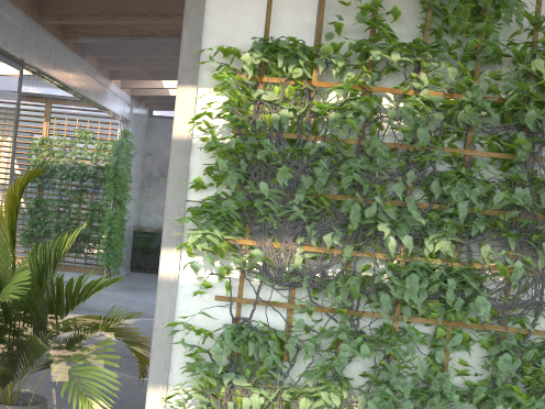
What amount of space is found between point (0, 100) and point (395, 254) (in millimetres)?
1683

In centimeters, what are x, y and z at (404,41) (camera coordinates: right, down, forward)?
(51, -64, 390)

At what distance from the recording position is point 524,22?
3.92m

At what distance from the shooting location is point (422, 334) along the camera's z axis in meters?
3.92

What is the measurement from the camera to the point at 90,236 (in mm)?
3906

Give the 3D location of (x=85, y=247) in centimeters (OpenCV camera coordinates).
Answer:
(-76, 18, 390)

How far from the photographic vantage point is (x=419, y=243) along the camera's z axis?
3773mm

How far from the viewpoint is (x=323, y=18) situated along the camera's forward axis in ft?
12.4

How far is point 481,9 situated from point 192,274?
1471mm

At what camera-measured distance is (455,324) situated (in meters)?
3.78

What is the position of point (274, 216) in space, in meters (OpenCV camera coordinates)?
(0.00, 0.04, 3.76)

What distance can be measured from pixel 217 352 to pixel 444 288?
0.88 metres

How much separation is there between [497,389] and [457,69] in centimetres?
117

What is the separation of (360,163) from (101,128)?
1.04 m

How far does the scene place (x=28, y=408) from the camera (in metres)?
3.91

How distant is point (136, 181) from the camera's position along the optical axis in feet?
12.8

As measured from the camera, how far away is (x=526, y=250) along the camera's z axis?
3.78m

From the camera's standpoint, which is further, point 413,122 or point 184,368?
point 184,368

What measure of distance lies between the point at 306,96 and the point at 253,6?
45cm
